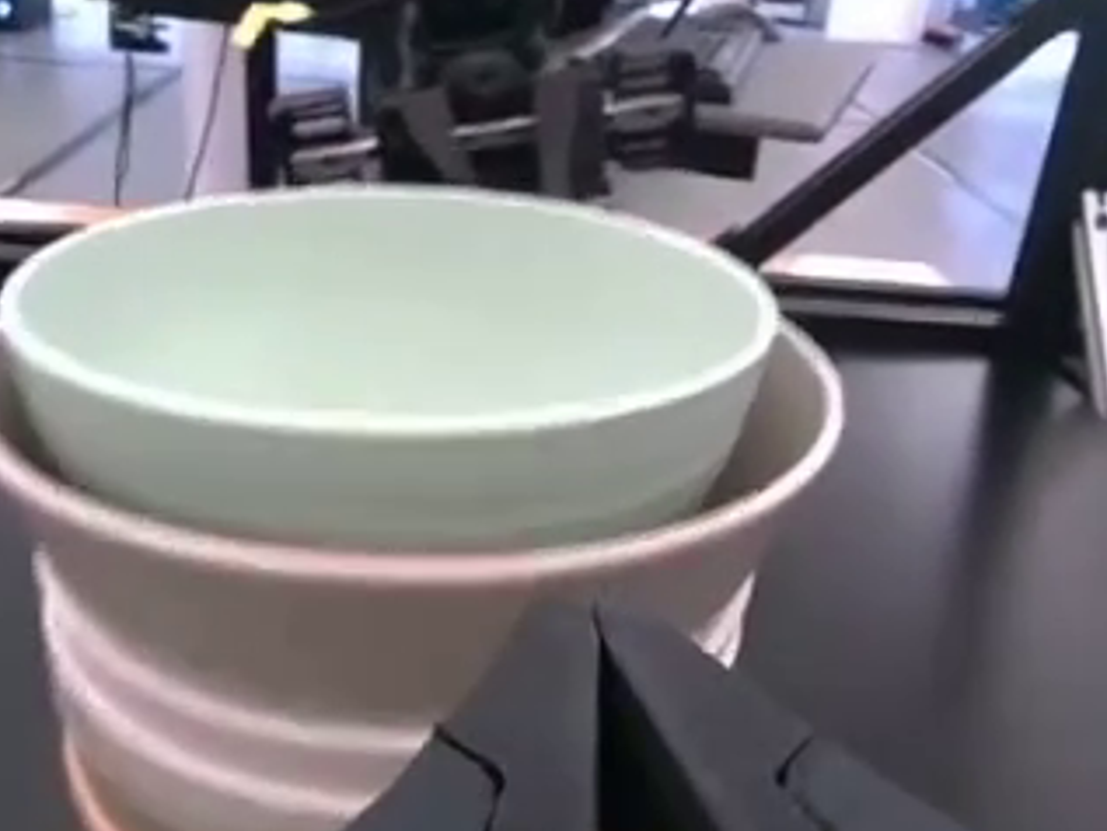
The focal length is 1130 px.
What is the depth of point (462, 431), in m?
0.17
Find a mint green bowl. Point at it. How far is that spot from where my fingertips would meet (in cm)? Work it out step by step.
Where the fingertips would meet: at (591, 652), depth ≈ 11.0 cm
Mint green bowl: at (343, 368), depth ≈ 28.9 cm
Ahead = object depth - fingertip depth = 28.9 - 11.0 = 17.9 cm
Right of the fingertips ≈ -4.7 cm
Down from the fingertips ≈ -4.1 cm
Total distance = sqrt(ahead^2 + right^2 + down^2) = sqrt(17.9^2 + (-4.7)^2 + (-4.1)^2) = 19.0 cm
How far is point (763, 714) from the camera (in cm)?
7.8
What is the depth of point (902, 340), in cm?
73.3
